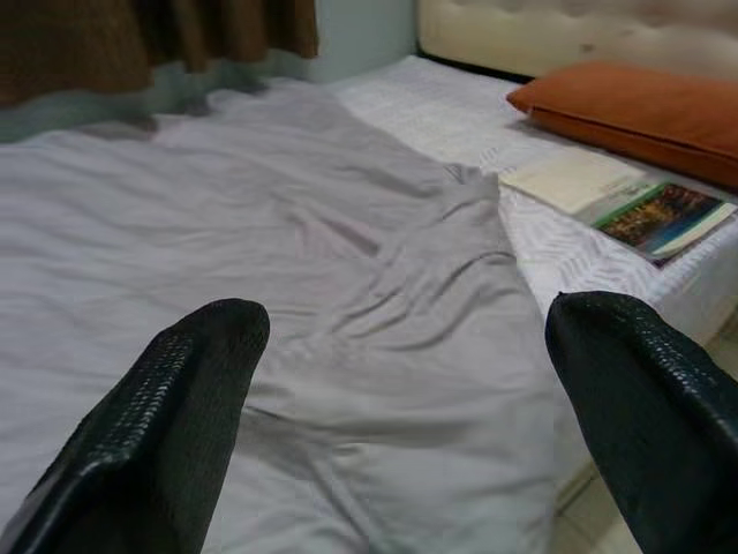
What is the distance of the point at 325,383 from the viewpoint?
1.201ft

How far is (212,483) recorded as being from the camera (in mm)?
77

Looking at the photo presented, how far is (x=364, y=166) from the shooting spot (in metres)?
0.759

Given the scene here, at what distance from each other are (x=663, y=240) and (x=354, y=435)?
527 mm

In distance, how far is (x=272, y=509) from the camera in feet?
1.118

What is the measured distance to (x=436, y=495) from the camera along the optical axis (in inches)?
13.07

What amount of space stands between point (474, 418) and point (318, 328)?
181 mm

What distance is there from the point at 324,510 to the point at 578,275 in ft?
1.356

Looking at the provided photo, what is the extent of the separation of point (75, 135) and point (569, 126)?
3.053 feet

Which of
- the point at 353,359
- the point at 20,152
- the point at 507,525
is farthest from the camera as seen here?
the point at 20,152

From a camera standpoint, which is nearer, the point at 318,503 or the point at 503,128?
the point at 318,503

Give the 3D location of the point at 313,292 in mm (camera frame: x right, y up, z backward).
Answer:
(-69, -20, -541)

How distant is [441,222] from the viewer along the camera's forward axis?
56.1cm

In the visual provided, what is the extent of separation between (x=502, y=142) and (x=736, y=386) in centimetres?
89.5

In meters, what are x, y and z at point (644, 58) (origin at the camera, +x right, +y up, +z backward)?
(0.538, 0.430, -0.907)

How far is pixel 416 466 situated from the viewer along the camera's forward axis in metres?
0.339

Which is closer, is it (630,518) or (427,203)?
(630,518)

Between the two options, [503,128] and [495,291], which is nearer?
[495,291]

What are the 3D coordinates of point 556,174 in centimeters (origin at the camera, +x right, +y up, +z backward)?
(30.8, 16.8, -77.2)

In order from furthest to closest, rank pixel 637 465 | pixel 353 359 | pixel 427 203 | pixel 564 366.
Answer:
pixel 427 203, pixel 353 359, pixel 564 366, pixel 637 465

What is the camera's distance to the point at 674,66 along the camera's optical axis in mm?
877

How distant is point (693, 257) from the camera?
0.613m

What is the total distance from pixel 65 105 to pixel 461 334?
2.947ft
